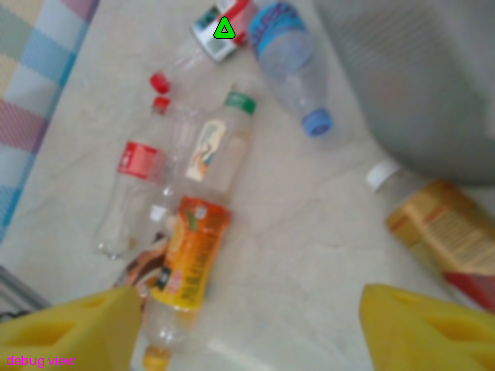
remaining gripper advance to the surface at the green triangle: 399 mm
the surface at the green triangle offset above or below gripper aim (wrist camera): up by 85 mm
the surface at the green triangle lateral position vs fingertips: left by 30 mm
